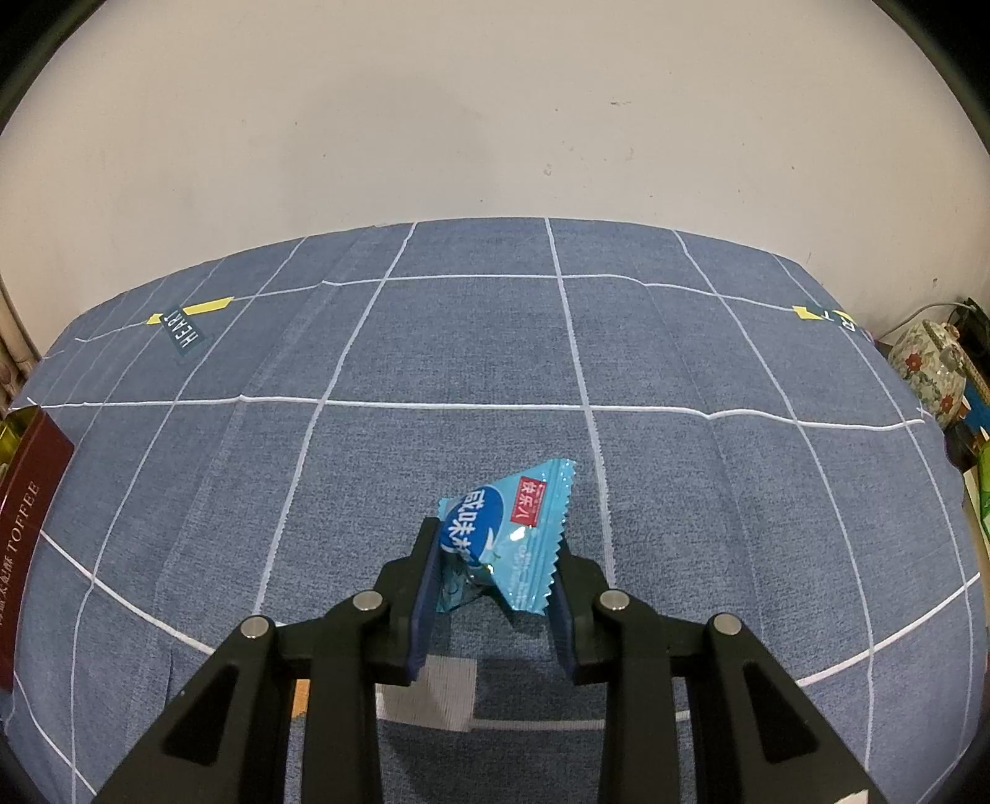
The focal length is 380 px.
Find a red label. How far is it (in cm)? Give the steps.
Location: (531, 490)
Endpoints: (522, 524), (533, 479)
Size in pixels = √((533 − 522)² + (524 − 479)²) = 46 px
True size ≈ 1.3 cm
Depth = focal length × true size ÷ size in pixels = 380 × 1.3 ÷ 46 = 10.7 cm
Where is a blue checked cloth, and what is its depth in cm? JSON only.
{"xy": [761, 473], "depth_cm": 13.8}
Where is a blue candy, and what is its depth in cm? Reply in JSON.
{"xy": [500, 534], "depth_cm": 9.7}
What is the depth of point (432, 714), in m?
0.090
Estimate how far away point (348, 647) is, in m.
0.061
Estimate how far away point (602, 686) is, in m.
0.093
